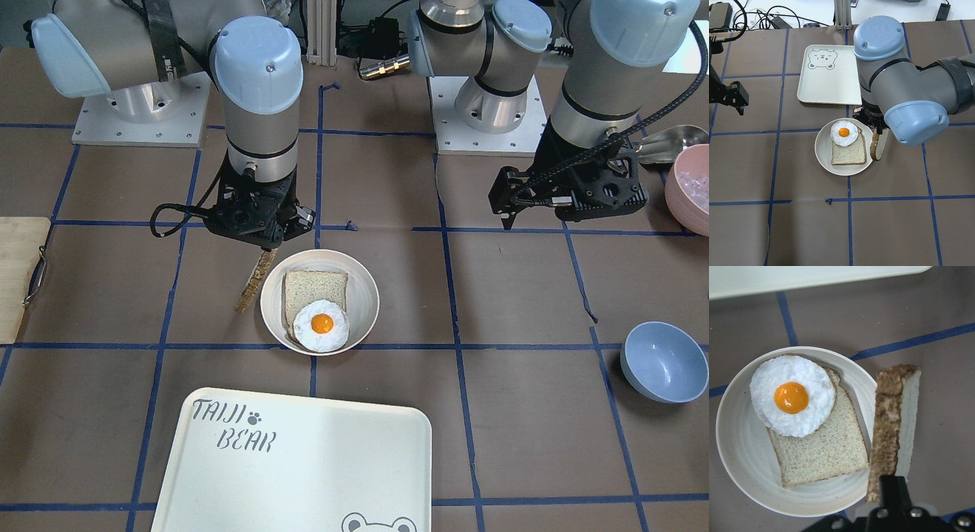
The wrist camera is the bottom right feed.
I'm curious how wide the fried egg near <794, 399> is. ~92 mm
